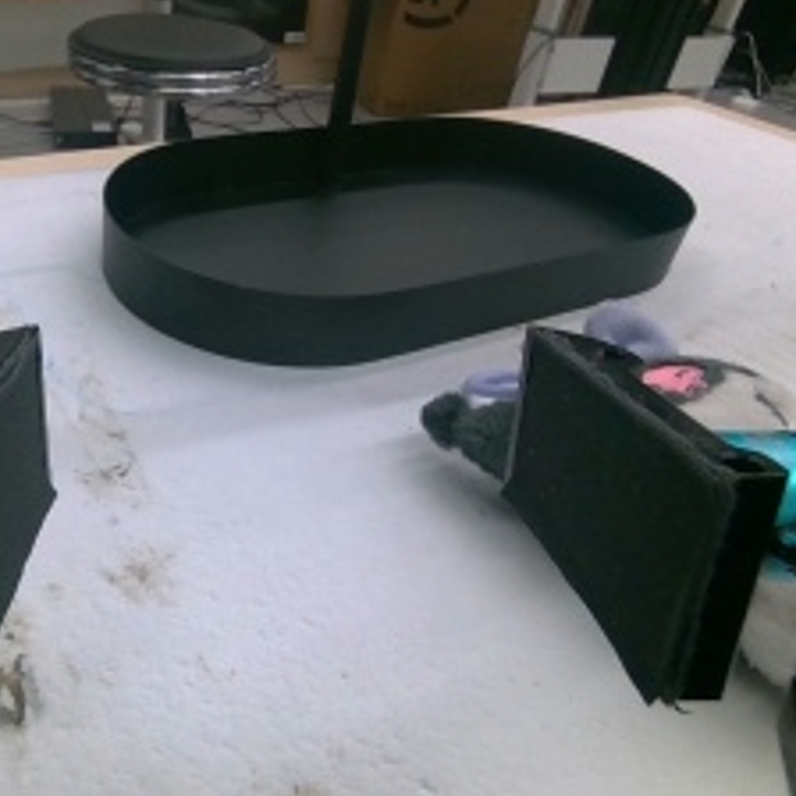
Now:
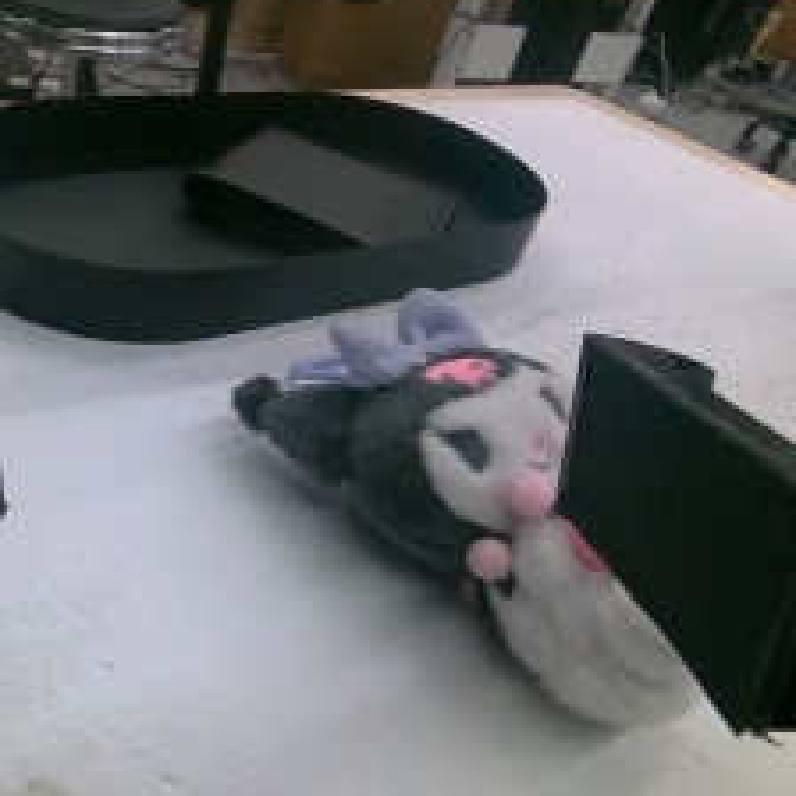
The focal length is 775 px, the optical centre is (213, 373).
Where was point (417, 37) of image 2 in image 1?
[493, 56]
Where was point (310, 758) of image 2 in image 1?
[560, 766]
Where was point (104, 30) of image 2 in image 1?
[193, 72]
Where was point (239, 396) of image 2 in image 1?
[429, 413]
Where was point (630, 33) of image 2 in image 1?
[720, 35]
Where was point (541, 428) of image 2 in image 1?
hidden
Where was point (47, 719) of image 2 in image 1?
[299, 726]
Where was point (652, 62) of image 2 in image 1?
[742, 62]
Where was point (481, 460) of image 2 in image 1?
hidden
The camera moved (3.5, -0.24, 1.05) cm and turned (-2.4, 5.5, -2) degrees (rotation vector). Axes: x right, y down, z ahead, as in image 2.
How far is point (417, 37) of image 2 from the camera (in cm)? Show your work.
Same point in image 1: (493, 56)
Lens distortion: small
With the camera's turn undone = (493, 56) rotated by (2.4, -5.5, 2) degrees = (427, 36)
Parallax in x = 427 - 417 = 10 px
Pixels from centre = 427 - 213 = 214 px
Depth = (focal length × move right - pixels from centre × move ahead) / parallax = (775 × 3.5 - 214 × 1.05) / 10 = (2712.5 - 224.7) / 10 = 2487.8 / 10 = 248.8 cm
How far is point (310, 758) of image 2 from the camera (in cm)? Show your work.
Same point in image 1: (560, 766)
Lens distortion: small
With the camera's turn undone = (560, 766) rotated by (2.4, -5.5, 2) degrees = (456, 723)
Parallax in x = 456 - 310 = 146 px
Pixels from centre = 456 - 213 = 243 px
Depth = (focal length × move right - pixels from centre × move ahead) / parallax = (775 × 3.5 - 243 × 1.05) / 146 = (2712.5 - 255.15) / 146 = 2457.35 / 146 = 16.8 cm
